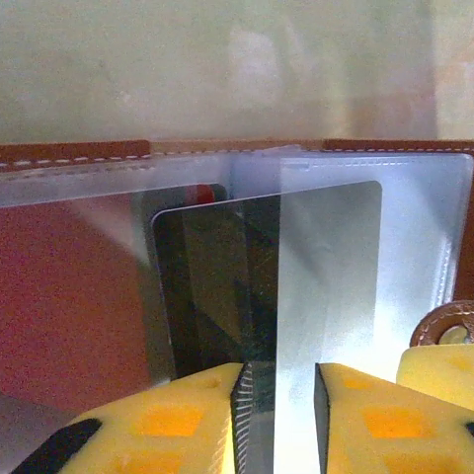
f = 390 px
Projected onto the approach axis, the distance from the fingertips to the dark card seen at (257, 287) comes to 0.8 cm.
